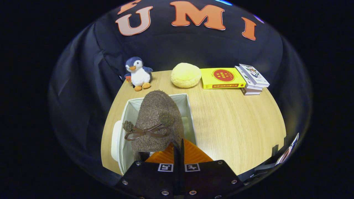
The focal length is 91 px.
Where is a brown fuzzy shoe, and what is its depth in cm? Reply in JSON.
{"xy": [154, 121], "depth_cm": 12.5}
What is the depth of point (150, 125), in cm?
12.1
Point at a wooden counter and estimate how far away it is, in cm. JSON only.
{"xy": [235, 121], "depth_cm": 35.1}
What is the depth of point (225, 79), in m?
0.460
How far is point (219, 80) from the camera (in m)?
0.459
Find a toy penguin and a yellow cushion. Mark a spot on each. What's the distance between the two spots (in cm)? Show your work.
Toy penguin: at (137, 73), depth ≈ 44.4 cm
Yellow cushion: at (185, 74), depth ≈ 42.1 cm
Offset across the image ≈ 26.6 cm
Depth offset = 44.4 − 42.1 = 2.3 cm
Straight-line distance = √(offset across the image² + depth offset²) = √(26.6² + 2.3²) = 26.7 cm
